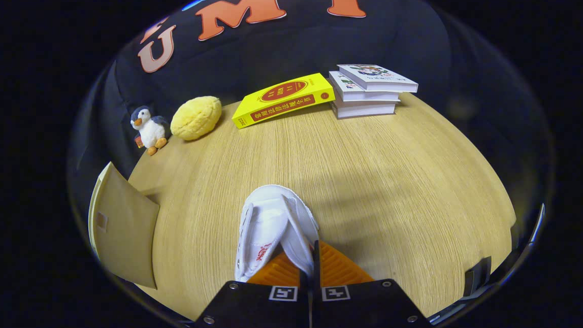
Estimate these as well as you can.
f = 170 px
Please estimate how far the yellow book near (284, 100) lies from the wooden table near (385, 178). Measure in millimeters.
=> The distance is about 281 mm.
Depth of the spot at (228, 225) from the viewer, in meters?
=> The spot at (228, 225) sits about 0.228 m away.
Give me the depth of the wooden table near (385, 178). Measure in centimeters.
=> Around 22.5 cm.
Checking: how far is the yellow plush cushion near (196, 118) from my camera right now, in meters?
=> The camera is 0.387 m from the yellow plush cushion near (196, 118).
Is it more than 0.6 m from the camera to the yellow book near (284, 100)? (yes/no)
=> no
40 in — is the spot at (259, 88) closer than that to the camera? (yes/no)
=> yes
